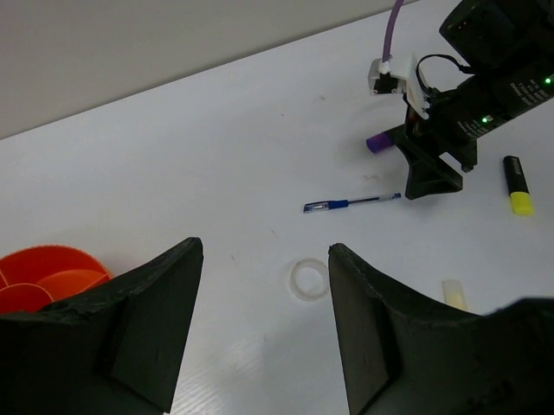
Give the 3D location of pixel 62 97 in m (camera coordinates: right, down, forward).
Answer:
(-0.305, -0.162, 0.479)

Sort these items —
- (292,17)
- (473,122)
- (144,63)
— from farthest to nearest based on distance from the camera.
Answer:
1. (292,17)
2. (144,63)
3. (473,122)

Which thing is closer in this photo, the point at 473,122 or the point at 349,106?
the point at 473,122

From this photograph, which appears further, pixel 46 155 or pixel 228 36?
pixel 228 36

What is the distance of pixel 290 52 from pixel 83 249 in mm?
475

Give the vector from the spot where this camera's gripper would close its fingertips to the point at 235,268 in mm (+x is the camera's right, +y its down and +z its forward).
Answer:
(-47, 56, 279)

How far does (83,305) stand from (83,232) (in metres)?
0.408

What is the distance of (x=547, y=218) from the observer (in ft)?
1.680

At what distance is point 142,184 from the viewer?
1.538 feet

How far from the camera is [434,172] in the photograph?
39.1 cm

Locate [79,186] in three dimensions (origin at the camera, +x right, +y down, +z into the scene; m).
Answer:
(-0.268, -0.033, 0.458)

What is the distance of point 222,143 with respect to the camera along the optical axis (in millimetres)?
513

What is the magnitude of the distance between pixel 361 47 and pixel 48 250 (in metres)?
0.612

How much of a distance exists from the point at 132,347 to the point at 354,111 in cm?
55.5

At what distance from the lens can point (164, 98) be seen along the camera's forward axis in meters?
0.541

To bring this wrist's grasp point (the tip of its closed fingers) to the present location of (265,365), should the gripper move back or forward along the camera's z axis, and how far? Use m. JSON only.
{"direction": "forward", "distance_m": 0.232}

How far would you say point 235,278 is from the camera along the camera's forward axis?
1.386 ft

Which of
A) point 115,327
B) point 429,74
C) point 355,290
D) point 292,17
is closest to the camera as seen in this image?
point 115,327

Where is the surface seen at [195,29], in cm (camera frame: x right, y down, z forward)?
(-12.2, -27.0, 50.4)

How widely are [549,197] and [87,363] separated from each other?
661 millimetres

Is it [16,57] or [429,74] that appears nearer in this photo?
[16,57]

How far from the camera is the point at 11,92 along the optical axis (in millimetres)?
435

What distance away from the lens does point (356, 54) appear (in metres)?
0.638

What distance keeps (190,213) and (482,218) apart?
0.423 m

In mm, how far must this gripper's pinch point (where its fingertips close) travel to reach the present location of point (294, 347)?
283

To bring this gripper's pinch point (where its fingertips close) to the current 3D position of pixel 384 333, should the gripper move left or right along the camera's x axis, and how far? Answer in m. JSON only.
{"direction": "right", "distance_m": 0.029}

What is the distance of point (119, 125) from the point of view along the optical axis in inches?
20.01
